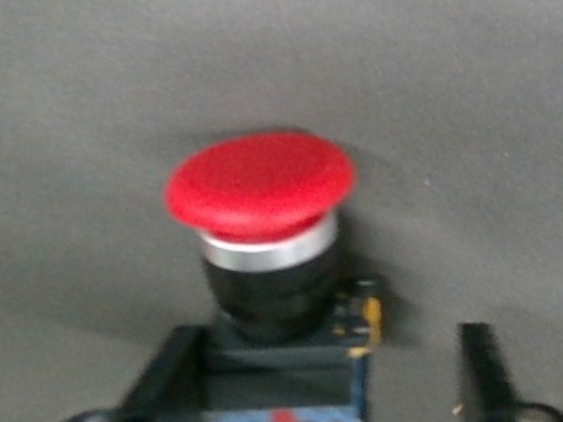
> What size is the red button @ (x=255, y=189) along its longest edge? A rough figure will do.
4 cm
> What is the distance between the camera and the red button @ (x=255, y=189)? A rough figure will do.
14 cm
